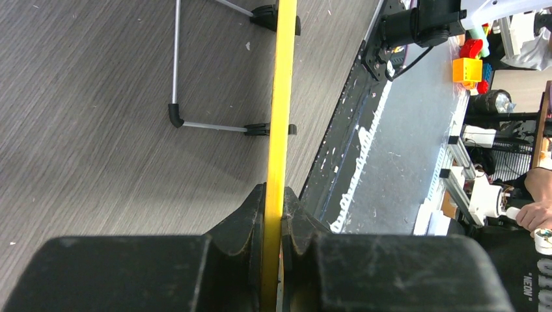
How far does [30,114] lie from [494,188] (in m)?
1.245

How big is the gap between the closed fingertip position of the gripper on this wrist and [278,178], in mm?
50

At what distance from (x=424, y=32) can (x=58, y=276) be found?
22.88 inches

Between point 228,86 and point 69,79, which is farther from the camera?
point 228,86

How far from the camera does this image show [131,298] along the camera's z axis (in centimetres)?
2.9

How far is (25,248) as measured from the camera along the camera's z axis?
230 millimetres

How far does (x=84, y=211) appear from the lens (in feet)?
0.836

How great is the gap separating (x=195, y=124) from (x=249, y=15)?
0.521 feet

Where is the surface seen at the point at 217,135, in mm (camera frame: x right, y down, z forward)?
(-71, -27, 339)

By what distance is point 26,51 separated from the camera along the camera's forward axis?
22.2 centimetres

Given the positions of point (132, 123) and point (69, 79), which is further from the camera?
point (132, 123)

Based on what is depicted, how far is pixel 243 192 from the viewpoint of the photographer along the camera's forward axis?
14.58 inches

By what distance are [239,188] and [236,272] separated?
32.2cm

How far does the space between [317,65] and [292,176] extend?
18.3 cm

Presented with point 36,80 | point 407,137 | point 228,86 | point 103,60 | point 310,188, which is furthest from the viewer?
point 407,137

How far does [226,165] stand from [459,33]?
436mm

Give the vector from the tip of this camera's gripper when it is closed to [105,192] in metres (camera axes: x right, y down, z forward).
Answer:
(-0.160, 0.015, 0.116)

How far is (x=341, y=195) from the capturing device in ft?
1.677

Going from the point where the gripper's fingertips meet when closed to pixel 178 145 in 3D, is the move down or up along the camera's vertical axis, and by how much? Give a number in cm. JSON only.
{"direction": "up", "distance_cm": 3.1}

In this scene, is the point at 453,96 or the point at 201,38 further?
the point at 453,96

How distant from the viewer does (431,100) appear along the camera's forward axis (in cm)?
75.6

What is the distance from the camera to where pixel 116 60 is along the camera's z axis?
0.866 ft

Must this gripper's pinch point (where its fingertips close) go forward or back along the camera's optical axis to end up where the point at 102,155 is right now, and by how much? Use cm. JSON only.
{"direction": "forward", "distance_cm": 11.2}

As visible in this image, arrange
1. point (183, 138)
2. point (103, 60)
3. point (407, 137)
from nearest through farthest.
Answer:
point (103, 60) → point (183, 138) → point (407, 137)

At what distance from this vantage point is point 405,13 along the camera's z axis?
0.516 meters

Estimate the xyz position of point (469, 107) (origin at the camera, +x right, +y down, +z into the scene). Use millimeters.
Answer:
(2109, -546, 3033)

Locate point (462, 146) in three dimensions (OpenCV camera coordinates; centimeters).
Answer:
(57.7, -3.4, 86.2)
